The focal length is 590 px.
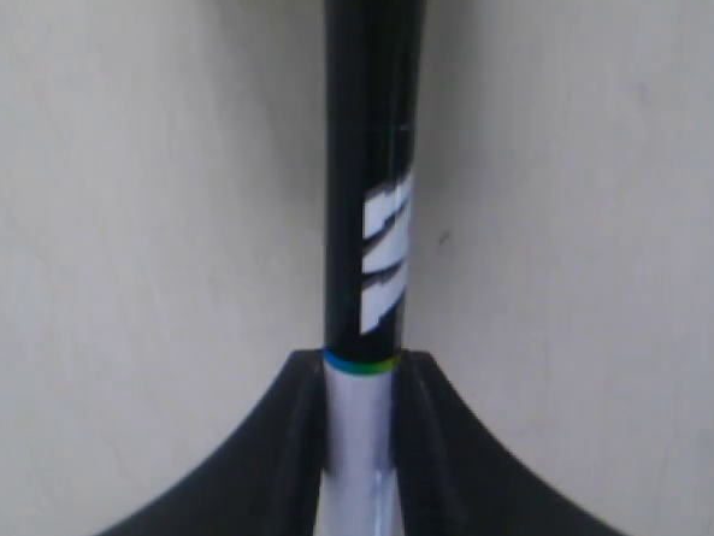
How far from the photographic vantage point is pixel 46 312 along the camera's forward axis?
0.14 meters

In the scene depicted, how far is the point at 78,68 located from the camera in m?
0.12

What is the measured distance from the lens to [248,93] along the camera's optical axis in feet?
0.41

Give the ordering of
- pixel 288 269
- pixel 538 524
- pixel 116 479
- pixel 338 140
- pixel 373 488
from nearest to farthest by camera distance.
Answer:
1. pixel 538 524
2. pixel 338 140
3. pixel 373 488
4. pixel 288 269
5. pixel 116 479

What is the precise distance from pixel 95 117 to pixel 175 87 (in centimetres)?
1.9

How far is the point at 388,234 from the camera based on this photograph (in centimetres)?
9.2

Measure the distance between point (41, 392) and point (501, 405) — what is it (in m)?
0.12

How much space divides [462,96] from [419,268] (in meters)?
0.04

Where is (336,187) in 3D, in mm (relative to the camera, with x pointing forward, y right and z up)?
(91, -3, 13)

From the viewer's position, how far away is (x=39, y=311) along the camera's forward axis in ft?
0.47

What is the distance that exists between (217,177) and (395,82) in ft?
0.20

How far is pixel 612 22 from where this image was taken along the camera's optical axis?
0.12m

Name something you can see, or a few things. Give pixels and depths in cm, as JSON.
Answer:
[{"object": "marker", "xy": [369, 217], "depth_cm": 9.0}]

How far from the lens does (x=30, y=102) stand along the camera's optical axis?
0.13 meters

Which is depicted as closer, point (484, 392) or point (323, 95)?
point (323, 95)

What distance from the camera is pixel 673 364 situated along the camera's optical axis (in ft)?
0.49

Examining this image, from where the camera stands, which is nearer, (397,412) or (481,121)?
(397,412)

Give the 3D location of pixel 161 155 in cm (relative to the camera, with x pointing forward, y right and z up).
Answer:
(13.0, -4.3, 2.5)
